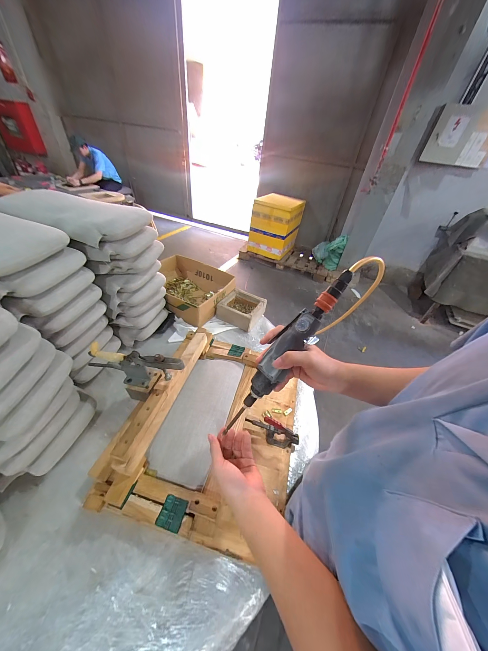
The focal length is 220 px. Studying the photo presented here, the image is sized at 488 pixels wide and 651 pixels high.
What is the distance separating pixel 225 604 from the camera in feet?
1.323

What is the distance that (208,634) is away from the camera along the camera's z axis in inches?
15.01

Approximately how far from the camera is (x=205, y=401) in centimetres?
60.9

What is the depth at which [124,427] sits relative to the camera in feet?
1.817

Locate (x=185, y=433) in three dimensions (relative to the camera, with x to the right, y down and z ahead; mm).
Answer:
(-142, 261, 542)

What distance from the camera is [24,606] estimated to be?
37.7cm

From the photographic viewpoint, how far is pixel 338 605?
255 millimetres

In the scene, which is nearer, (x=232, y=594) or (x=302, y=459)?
(x=232, y=594)

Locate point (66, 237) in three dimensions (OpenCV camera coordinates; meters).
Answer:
(-0.438, -0.218, 0.552)

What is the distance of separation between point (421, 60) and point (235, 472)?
2.077 m

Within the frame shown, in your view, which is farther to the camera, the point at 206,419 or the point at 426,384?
the point at 206,419

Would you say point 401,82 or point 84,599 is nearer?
point 84,599

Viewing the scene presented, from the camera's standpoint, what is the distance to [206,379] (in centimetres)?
66.8

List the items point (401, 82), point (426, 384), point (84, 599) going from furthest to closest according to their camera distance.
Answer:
point (401, 82) → point (84, 599) → point (426, 384)

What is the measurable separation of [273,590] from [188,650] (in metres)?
0.257

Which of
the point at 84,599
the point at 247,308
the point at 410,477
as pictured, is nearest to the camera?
the point at 410,477

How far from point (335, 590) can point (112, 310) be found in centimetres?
79.5

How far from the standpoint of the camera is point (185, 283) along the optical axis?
116.3 cm

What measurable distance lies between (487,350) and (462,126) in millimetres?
2586

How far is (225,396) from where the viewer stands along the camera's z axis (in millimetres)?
630

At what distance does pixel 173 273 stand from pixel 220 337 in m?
0.536

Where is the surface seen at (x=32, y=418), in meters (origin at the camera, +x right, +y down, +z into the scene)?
(-0.411, 0.181, 0.433)

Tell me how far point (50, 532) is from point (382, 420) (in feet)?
2.147
